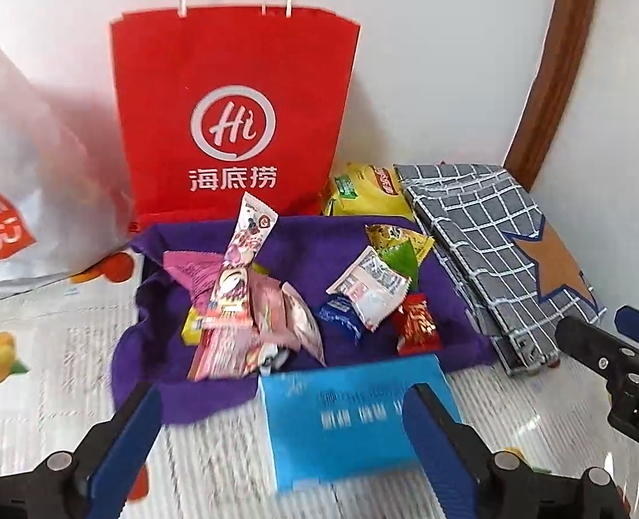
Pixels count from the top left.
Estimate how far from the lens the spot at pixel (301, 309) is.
Around 323 mm.
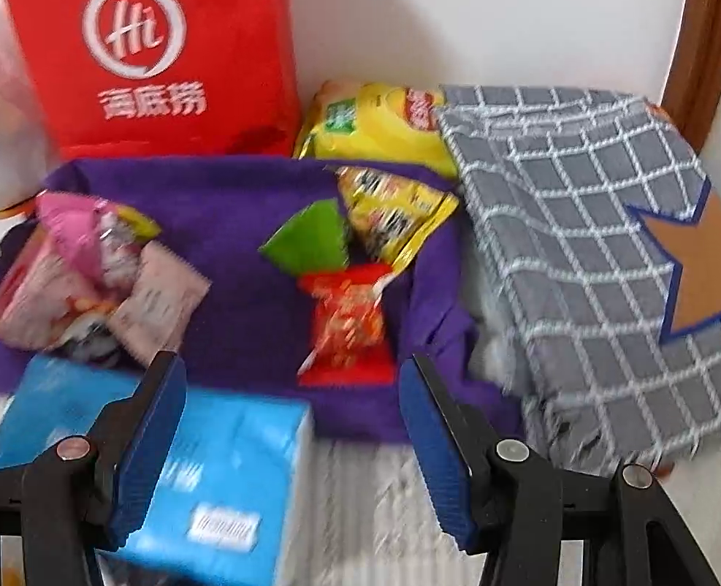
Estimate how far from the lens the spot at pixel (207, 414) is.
Around 185 mm.
